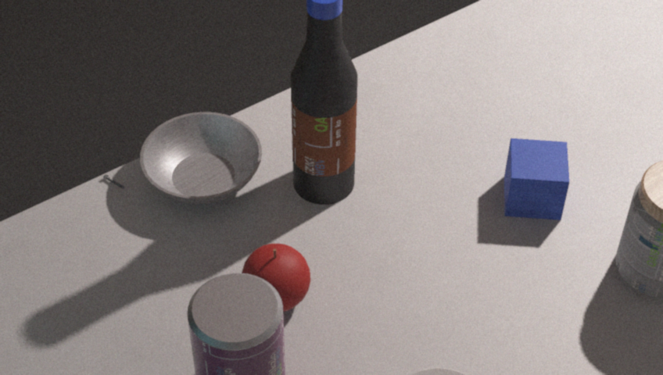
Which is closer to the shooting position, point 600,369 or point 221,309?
point 221,309

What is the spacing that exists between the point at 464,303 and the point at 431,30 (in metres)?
0.381

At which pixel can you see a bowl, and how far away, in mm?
[201,157], 1167 mm

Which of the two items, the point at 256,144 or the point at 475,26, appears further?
the point at 475,26

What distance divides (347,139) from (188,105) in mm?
1201

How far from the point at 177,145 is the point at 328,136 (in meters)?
0.182

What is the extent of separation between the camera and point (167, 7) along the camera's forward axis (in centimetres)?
244.2

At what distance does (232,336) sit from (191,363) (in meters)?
0.129

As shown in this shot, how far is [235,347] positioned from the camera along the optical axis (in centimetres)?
88.7

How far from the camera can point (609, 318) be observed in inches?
40.98

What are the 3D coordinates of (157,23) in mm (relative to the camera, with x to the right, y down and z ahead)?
(-355, -336, 2408)

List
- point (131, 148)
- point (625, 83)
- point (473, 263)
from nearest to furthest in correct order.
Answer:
point (473, 263)
point (625, 83)
point (131, 148)

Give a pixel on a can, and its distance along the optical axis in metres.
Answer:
[237, 326], 0.896 metres

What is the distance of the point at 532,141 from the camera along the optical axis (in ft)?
3.662

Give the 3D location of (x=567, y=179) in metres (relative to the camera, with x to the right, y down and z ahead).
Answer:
(0.216, -0.008, 1.082)

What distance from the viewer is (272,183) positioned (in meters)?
1.149

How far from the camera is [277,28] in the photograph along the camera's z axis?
2.399 metres

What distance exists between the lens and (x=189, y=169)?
1.155m

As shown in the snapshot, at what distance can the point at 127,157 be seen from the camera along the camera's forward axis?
2146 mm
